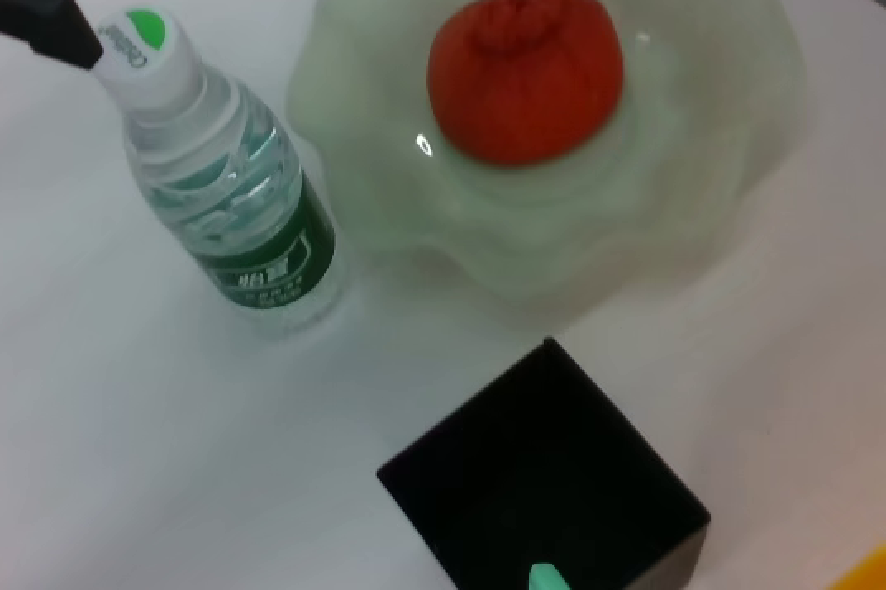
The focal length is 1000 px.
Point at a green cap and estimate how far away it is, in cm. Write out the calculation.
Position in the image: (144, 37)
Edge pixels: (147, 7), (147, 111)
Span in pixels = 111 - 7 = 104 px
Physical span ≈ 3.4 cm
Depth = focal length · physical span / span in pixels = 1000 · 3.4 / 104 = 32.7 cm
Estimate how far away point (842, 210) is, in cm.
43.1
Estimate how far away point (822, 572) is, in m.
0.371
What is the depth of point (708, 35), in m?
0.449
